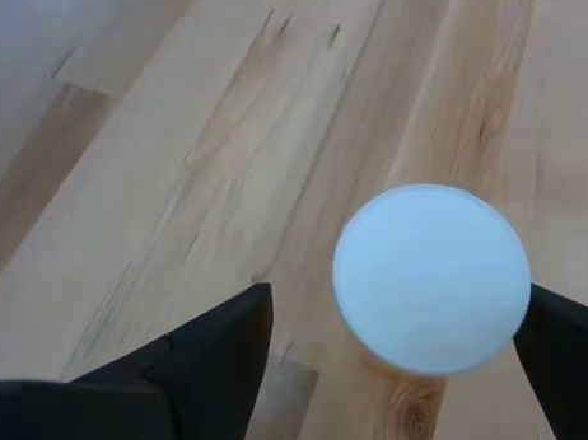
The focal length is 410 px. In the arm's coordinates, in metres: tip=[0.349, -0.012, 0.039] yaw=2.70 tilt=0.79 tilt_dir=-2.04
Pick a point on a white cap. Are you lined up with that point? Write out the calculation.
White cap: at (433, 276)
Spot straight below the gripper: (389, 300)
Offset right in the picture ≈ 0.007 m
Offset up in the picture ≈ 0.000 m
Picture right, in the arm's axes = (cos(yaw), sin(yaw)) = (cos(2.70), sin(2.70)) = (-0.904, 0.427)
Picture up, in the arm's axes = (-sin(yaw), cos(yaw)) = (-0.427, -0.904)
Move = offset right × picture right + offset up × picture up = 0.007 × (-0.904, 0.427) + 0.000 × (-0.427, -0.904) = (-0.006, 0.003) m
New position = tip + move = (0.349, -0.012) + (-0.006, 0.003) = (0.343, -0.009) m
Distance to move = √((-0.006)² + 0.003²) = 0.007 m
Lined up (within 0.02 m)? 0.007 < 0.02, so yes
